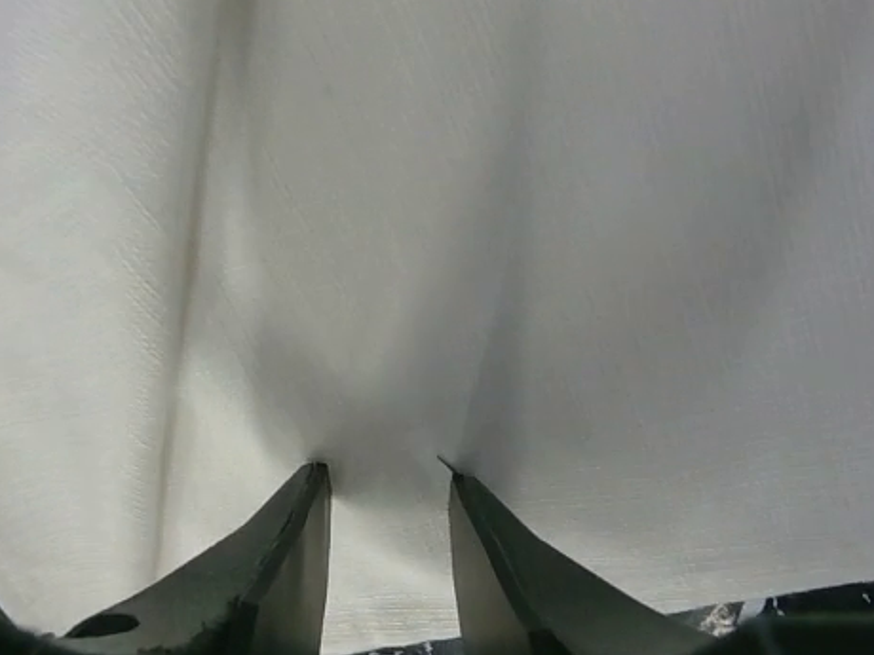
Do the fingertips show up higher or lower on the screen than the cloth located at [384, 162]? lower
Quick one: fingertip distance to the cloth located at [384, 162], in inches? 2.6
